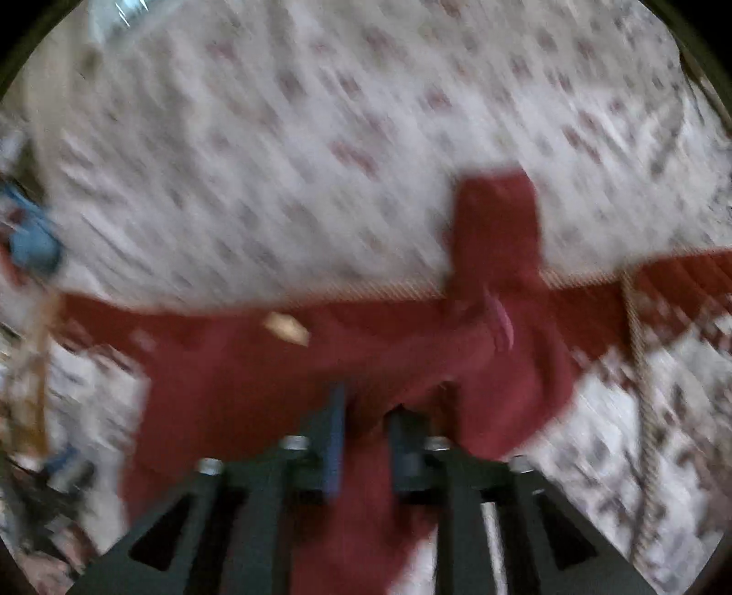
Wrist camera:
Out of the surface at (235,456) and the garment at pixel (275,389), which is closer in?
Closer: the surface at (235,456)
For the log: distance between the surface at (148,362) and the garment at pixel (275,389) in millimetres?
253 mm
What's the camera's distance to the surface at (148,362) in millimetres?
326 mm.
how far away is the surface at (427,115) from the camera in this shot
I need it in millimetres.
That's 226 mm.
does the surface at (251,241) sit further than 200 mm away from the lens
yes
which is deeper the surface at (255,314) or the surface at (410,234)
The surface at (255,314) is further away.
